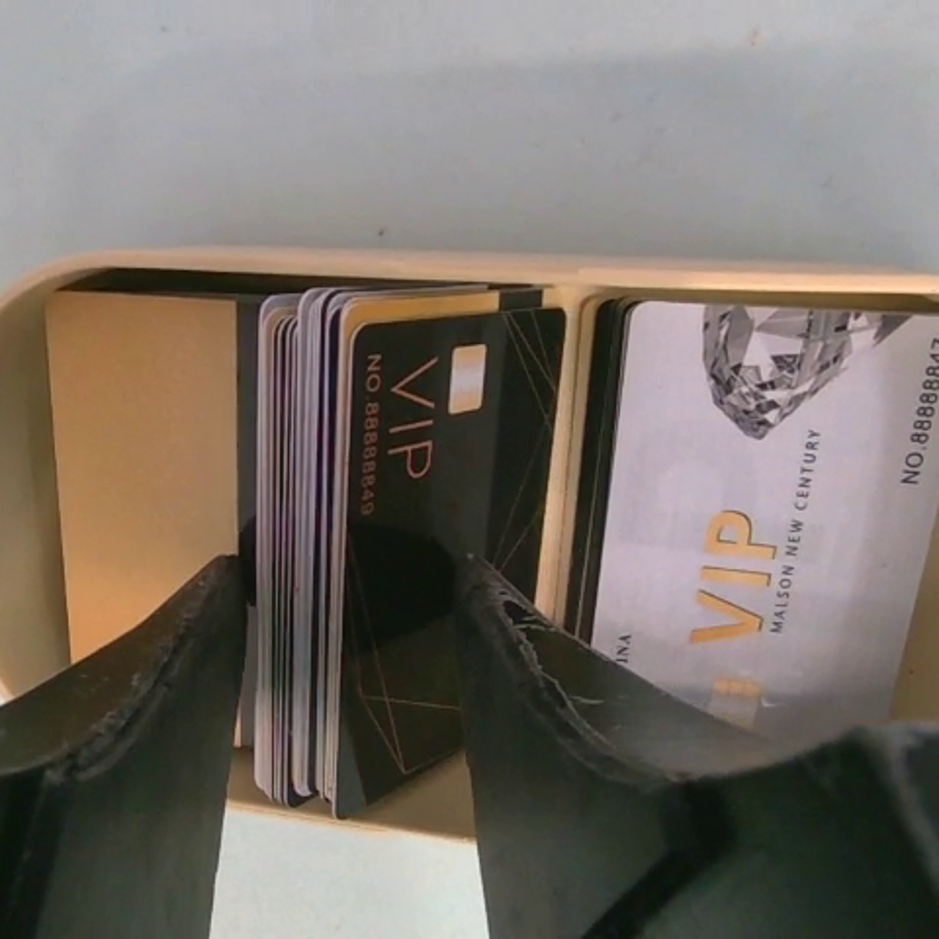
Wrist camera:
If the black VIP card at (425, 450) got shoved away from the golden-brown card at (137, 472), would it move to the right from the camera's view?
yes

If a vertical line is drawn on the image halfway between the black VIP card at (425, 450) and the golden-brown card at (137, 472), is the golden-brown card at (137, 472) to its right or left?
left

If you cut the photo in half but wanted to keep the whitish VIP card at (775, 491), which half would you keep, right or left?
right

